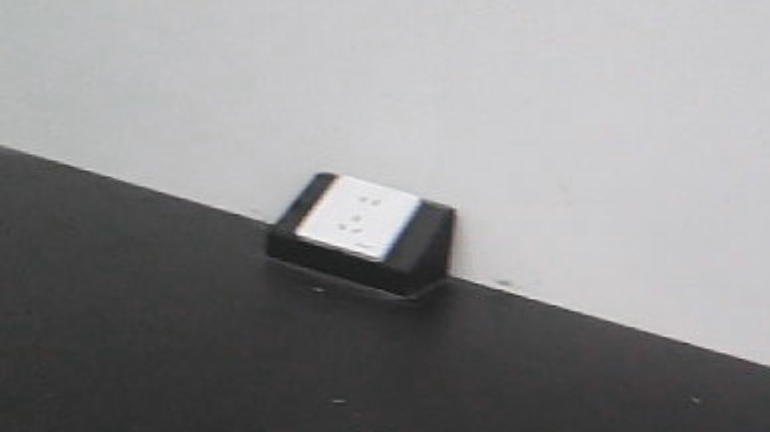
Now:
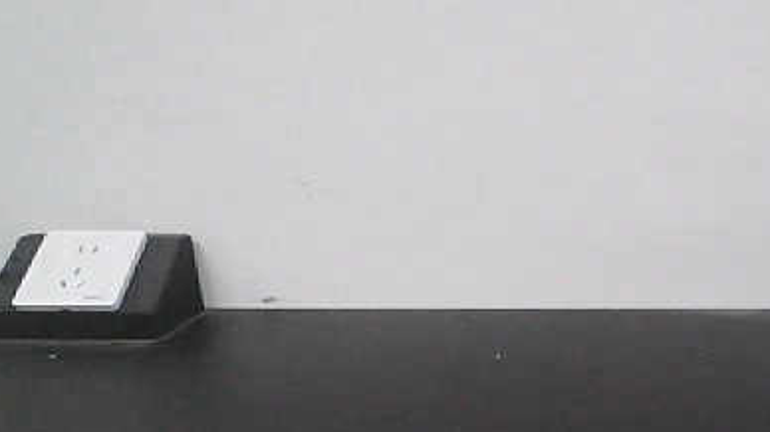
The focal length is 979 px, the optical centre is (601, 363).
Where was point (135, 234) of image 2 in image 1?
[412, 198]
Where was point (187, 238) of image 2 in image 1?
[452, 212]
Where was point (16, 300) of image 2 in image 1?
[301, 230]
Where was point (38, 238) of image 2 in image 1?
[330, 178]
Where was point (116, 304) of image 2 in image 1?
[381, 257]
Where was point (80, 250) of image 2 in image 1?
[363, 200]
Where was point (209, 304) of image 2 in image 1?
[452, 272]
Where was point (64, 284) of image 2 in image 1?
[343, 227]
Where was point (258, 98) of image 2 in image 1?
[550, 105]
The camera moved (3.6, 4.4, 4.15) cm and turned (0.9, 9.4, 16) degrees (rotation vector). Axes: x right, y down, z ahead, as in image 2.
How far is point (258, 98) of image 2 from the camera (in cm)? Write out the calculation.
Same point in image 1: (550, 105)
Lens distortion: small
With the camera's turn undone = (550, 105) rotated by (-0.9, -9.4, -16) degrees = (319, 161)
Parallax in y = 161 - 98 = 63 px
Pixels from centre = 161 - 363 = -202 px
Depth = (focal length * move down - pixels from centre * move ahead) / parallax = (979 * 4.4 - (-202) * 4.15) / 63 = (4307.6 - (-838.3)) / 63 = 5145.9 / 63 = 81.7 cm
